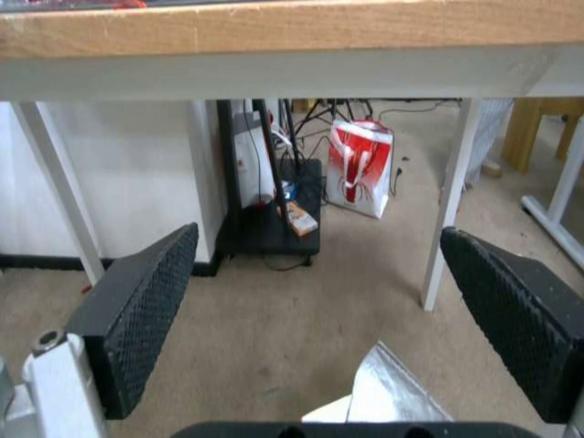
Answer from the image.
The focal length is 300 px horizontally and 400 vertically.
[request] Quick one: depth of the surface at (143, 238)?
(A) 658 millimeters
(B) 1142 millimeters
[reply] (B) 1142 millimeters
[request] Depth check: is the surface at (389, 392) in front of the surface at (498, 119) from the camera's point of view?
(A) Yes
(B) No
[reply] (A) Yes
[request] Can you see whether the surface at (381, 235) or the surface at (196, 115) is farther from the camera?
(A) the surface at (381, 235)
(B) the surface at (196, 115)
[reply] (A) the surface at (381, 235)
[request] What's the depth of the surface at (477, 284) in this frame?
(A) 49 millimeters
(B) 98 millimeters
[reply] (B) 98 millimeters
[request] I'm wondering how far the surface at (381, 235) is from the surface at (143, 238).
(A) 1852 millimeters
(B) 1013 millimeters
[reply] (B) 1013 millimeters
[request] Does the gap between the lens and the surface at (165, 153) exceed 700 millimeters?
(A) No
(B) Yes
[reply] (B) Yes
